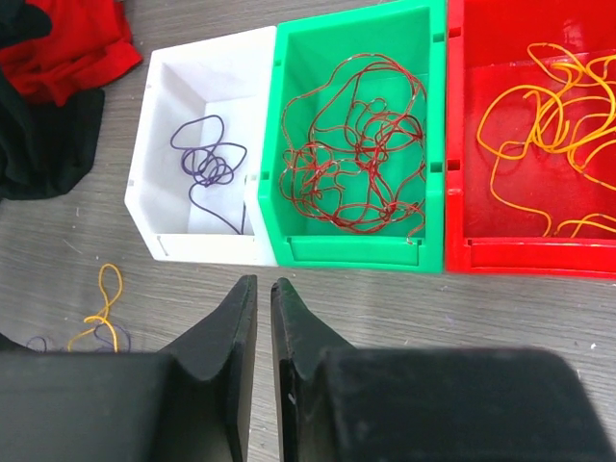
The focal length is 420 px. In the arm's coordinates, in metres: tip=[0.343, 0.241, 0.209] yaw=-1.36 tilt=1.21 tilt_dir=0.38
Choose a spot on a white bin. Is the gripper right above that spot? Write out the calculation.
White bin: at (208, 74)
Where the gripper would land: (368, 328)
Gap right in the image ~ -0.116 m
Gap up in the image ~ 0.225 m
Image right, in the arm's axes = (cos(yaw), sin(yaw)) = (cos(-1.36), sin(-1.36)) = (0.209, -0.978)
Image up, in the arm's axes = (-sin(yaw), cos(yaw)) = (0.978, 0.209)
Move = gap right * image right + gap up * image up = -0.116 * (0.209, -0.978) + 0.225 * (0.978, 0.209) = (0.196, 0.160) m
New position = tip + move = (0.343, 0.241) + (0.196, 0.160) = (0.539, 0.401) m
Length of the move = sqrt(0.196**2 + 0.160**2) = 0.253 m
Lined up (within 0.02 m)? 0.253 >= 0.02, so no
